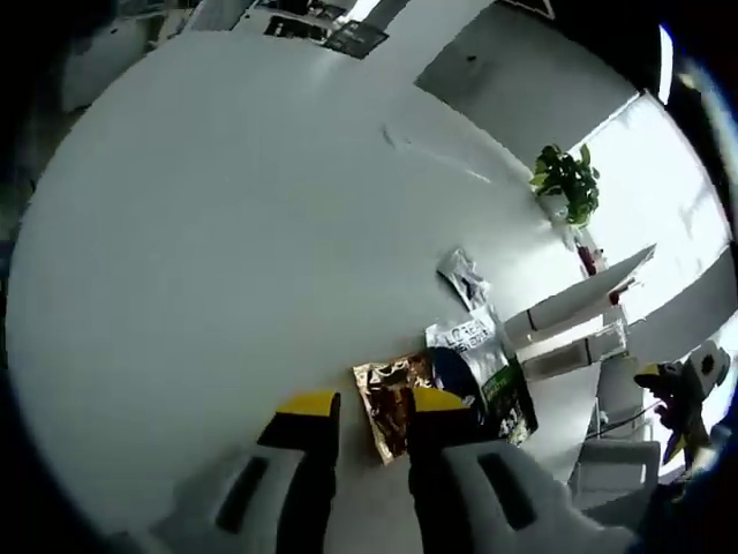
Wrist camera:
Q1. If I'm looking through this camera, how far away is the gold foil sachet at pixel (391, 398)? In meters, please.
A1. 0.133 m, roughly.

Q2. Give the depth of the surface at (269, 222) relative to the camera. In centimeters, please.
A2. Roughly 15.2 cm from the viewpoint.

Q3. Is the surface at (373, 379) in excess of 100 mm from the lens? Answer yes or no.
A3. Yes

